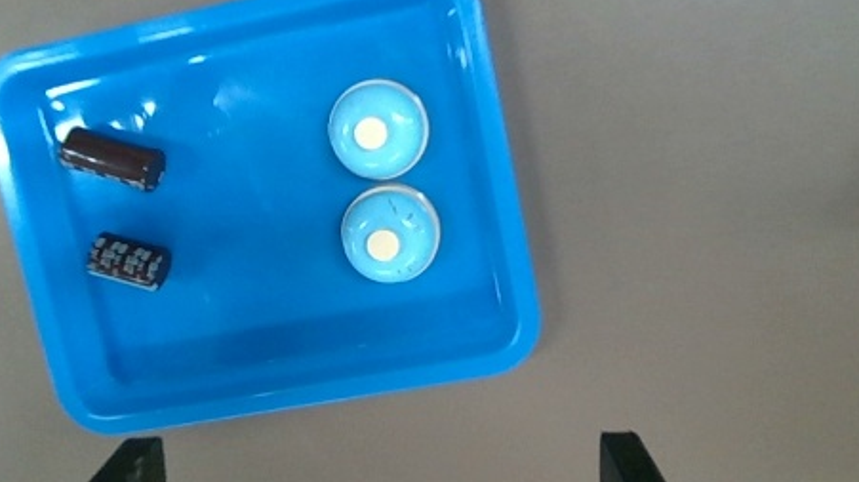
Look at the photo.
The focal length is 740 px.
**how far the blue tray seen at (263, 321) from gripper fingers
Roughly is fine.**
around 362 millimetres

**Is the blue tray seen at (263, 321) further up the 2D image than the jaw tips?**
yes

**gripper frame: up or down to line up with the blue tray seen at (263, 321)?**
down

